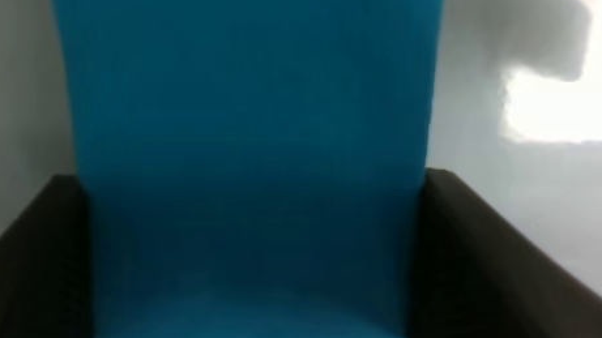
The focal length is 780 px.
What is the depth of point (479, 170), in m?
0.14
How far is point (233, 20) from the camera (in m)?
0.11
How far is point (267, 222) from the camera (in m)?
0.12
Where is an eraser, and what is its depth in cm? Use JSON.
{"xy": [246, 38], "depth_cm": 11.2}
